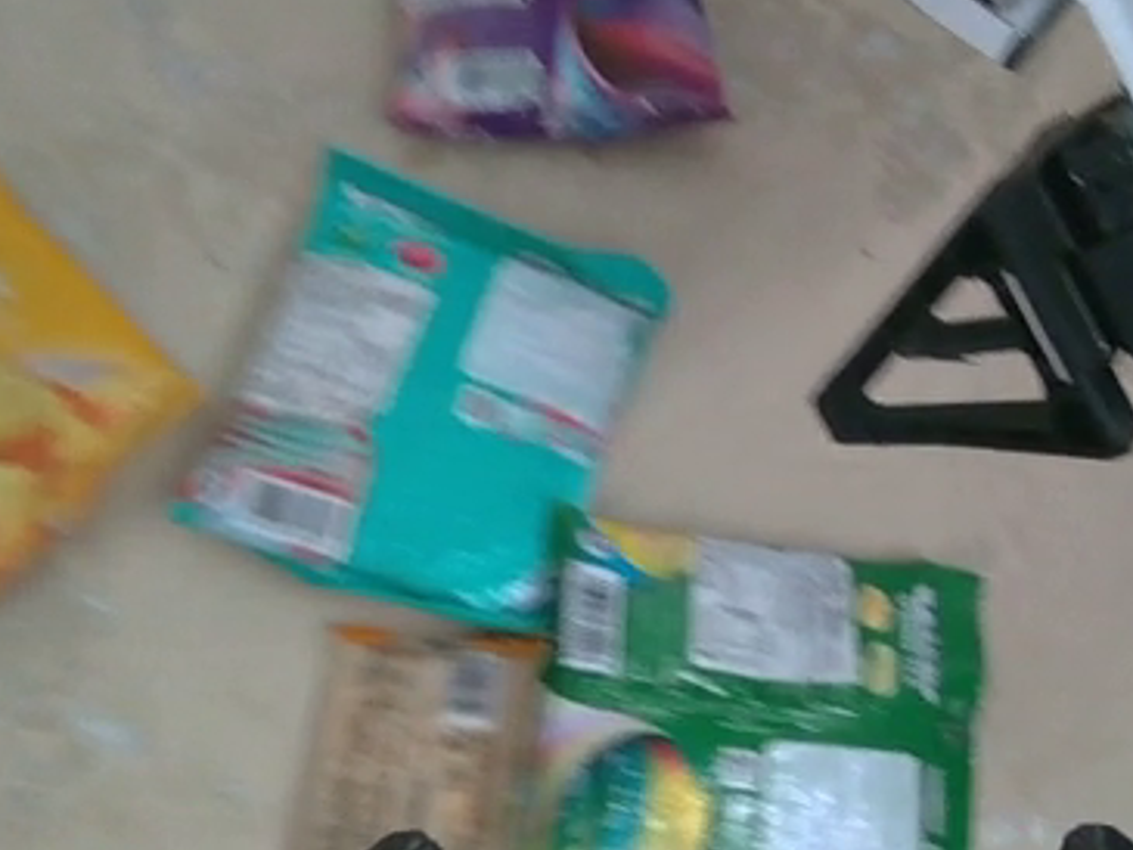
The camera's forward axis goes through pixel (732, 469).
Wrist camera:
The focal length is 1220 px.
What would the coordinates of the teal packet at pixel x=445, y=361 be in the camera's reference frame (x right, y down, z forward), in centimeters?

(-9.8, -3.7, 41.3)

